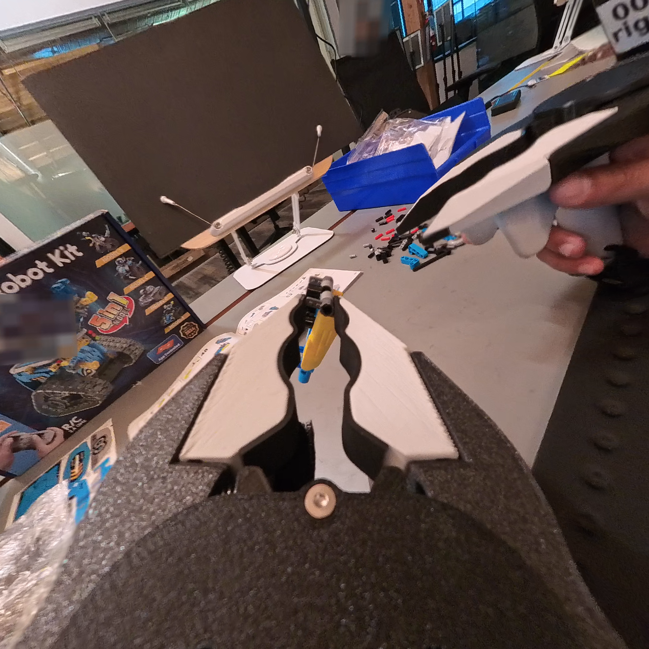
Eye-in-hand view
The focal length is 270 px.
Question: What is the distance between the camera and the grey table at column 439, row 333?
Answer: 26.6 centimetres

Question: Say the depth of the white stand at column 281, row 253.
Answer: 60.7 centimetres

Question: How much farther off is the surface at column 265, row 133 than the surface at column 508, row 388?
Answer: 27.0 centimetres

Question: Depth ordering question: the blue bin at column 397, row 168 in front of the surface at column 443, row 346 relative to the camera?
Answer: No

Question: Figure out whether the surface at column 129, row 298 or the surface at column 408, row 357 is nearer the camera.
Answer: The surface at column 408, row 357

